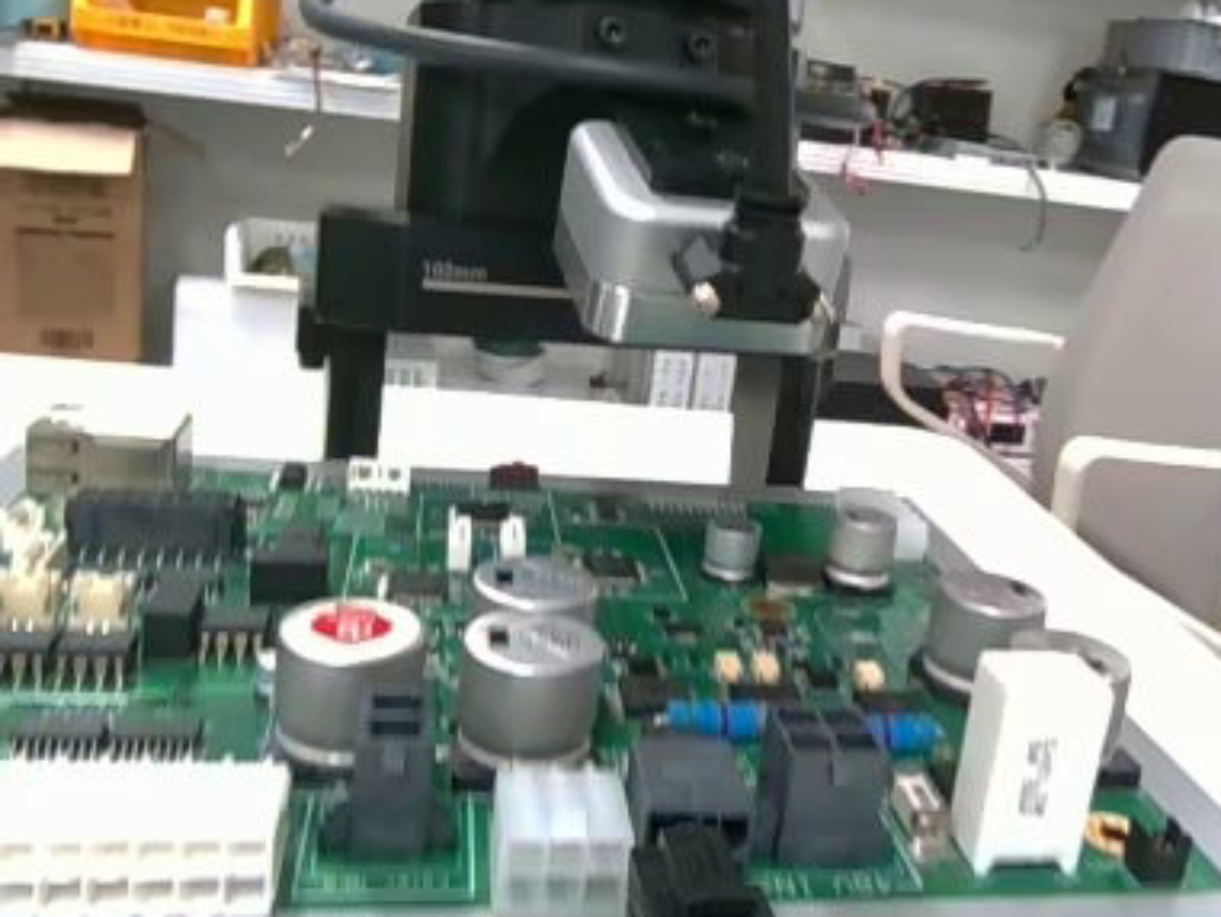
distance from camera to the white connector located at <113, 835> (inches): 5.1
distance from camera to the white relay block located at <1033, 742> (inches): 6.4
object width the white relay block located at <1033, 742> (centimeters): 1.8
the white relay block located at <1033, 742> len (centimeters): 2.8
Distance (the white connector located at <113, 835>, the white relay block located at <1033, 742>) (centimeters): 10.8
